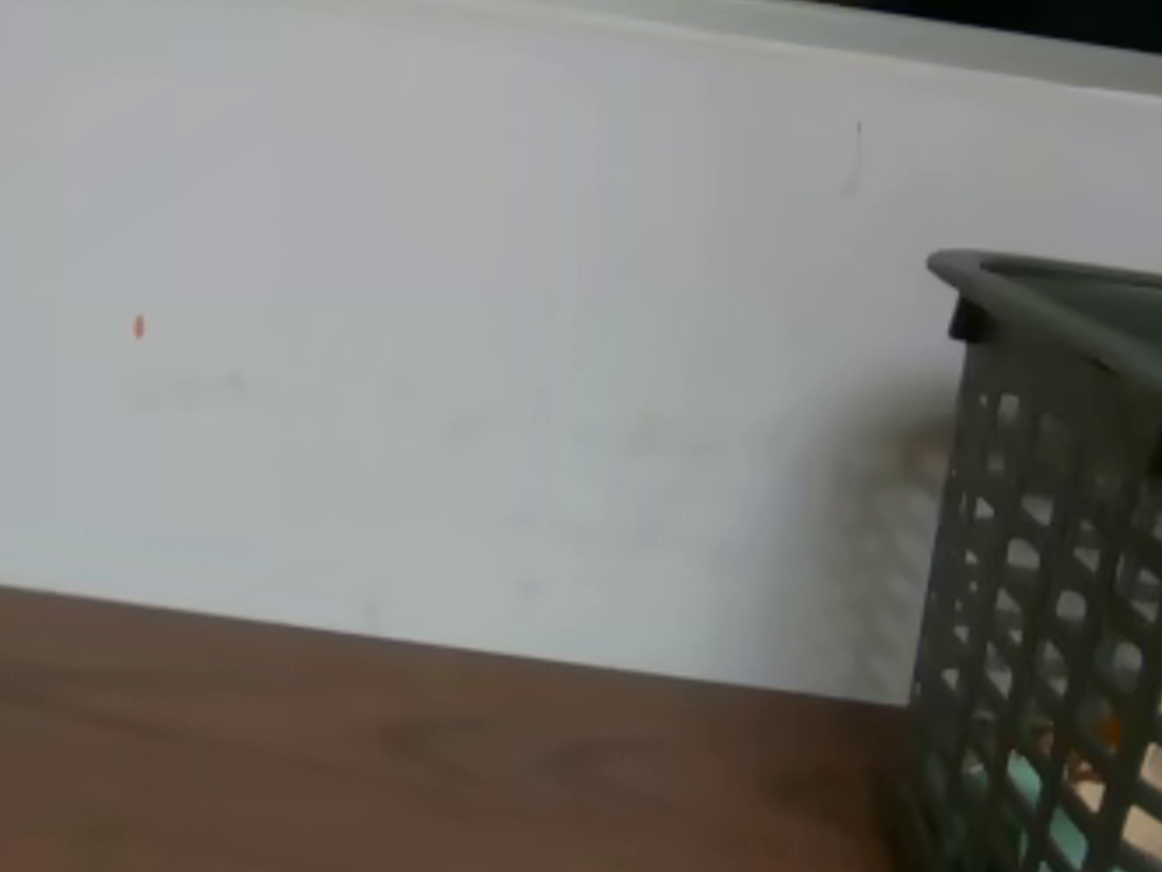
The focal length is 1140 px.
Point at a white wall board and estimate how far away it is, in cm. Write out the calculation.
Position in the image: (516, 411)
Edge pixels: (448, 641), (535, 9)
Apparent size = sqrt((535 - 448)**2 + (641 - 9)**2) = 638 px
Physical size ~ 35.2 cm
Depth = focal length * physical size / apparent size = 1140 * 35.2 / 638 = 62.9 cm
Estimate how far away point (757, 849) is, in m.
0.535
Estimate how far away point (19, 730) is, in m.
0.545
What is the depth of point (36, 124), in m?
0.588
